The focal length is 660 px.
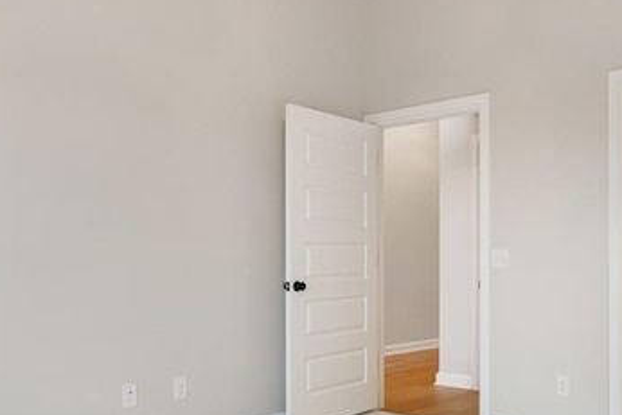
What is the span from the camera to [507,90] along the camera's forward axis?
3920 mm

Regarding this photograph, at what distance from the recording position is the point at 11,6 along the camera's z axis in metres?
3.25

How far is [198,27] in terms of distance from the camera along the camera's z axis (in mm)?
3923

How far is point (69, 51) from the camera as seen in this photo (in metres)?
3.42

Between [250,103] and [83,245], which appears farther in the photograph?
[250,103]

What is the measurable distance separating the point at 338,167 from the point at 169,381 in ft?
5.54

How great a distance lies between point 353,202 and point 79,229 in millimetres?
1756

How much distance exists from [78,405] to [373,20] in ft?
10.4

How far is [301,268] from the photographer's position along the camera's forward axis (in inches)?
159

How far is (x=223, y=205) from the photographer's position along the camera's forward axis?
396 centimetres

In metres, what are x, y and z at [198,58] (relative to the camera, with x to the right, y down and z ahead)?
(-0.63, -0.85, 3.91)

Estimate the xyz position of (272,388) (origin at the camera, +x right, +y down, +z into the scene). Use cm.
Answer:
(-24, 115, 413)

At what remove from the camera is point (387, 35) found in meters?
4.68

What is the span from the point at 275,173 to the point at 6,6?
168cm

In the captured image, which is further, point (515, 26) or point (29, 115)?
point (515, 26)

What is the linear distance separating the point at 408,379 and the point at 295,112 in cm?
282

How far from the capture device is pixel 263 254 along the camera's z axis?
4127mm

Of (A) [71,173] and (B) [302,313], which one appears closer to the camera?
(A) [71,173]

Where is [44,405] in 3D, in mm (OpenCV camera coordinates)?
(-1266, 950, 3241)

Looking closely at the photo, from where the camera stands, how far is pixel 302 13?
14.6 feet

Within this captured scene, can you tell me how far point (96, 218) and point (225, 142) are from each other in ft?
2.99
